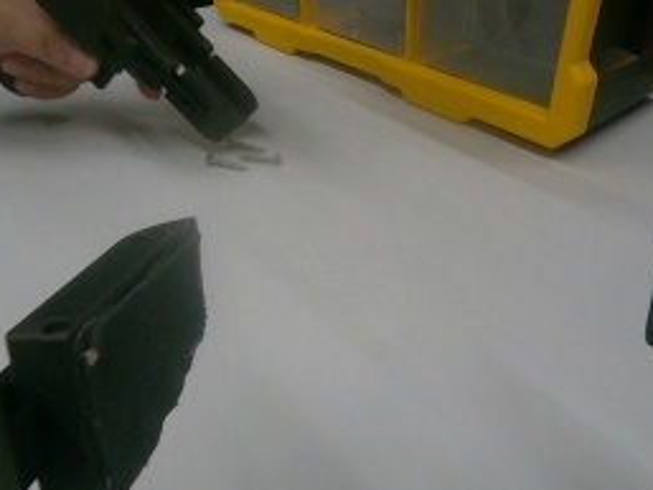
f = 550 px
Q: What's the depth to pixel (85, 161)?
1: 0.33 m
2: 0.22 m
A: 1
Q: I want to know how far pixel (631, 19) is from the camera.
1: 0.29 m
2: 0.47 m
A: 1
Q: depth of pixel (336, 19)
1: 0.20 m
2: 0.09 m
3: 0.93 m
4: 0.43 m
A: 4
